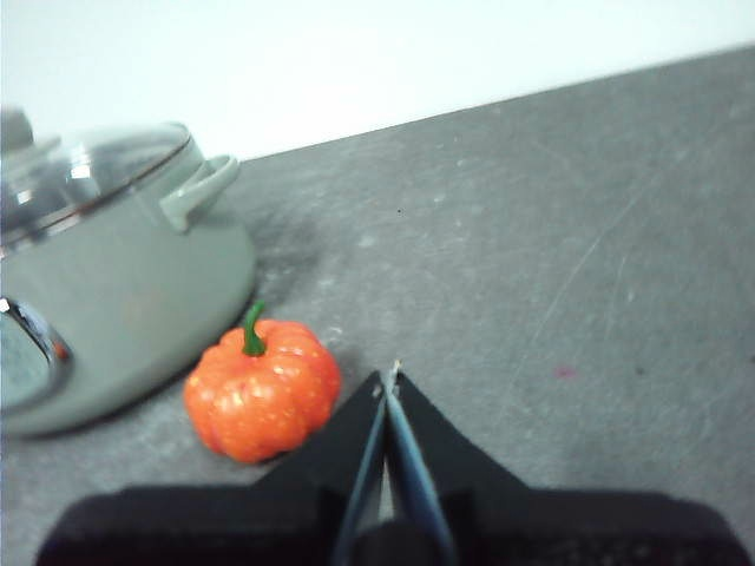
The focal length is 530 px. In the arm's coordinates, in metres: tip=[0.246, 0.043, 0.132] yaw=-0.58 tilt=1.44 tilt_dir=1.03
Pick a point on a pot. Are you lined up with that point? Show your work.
Pot: pixel (112, 295)
Spot straight below the gripper: below the picture
Gap right in the picture ≈ -0.180 m
Gap up in the picture ≈ 0.175 m
Picture right, in the arm's axes = (cos(yaw), sin(yaw)) = (cos(-0.58), sin(-0.58)) = (0.836, -0.548)
Picture up, in the arm's axes = (-sin(yaw), cos(yaw)) = (0.548, 0.836)
Move = gap right × picture right + gap up × picture up = -0.180 × (0.836, -0.548) + 0.175 × (0.548, 0.836) = (-0.055, 0.245) m
Target = tip + move = (0.246, 0.043) + (-0.055, 0.245) = (0.191, 0.288) m
Length of the move = √((-0.055)² + 0.245²) = 0.251 m
Lined up (within 0.02 m)? 0.251 ≥ 0.02, so no
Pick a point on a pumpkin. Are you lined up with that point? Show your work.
Pumpkin: pixel (261, 395)
Spot straight below the gripper: below the picture
Gap right in the picture ≈ -0.087 m
Gap up in the picture ≈ 0.107 m
Picture right, in the arm's axes = (cos(yaw), sin(yaw)) = (cos(-0.58), sin(-0.58)) = (0.836, -0.548)
Picture up, in the arm's axes = (-sin(yaw), cos(yaw)) = (0.548, 0.836)
Move = gap right × picture right + gap up × picture up = -0.087 × (0.836, -0.548) + 0.107 × (0.548, 0.836) = (-0.014, 0.137) m
Target = tip + move = (0.246, 0.043) + (-0.014, 0.137) = (0.232, 0.180) m
Length of the move = √((-0.014)² + 0.137²) = 0.138 m
Lined up (within 0.02 m)? 0.138 ≥ 0.02, so no
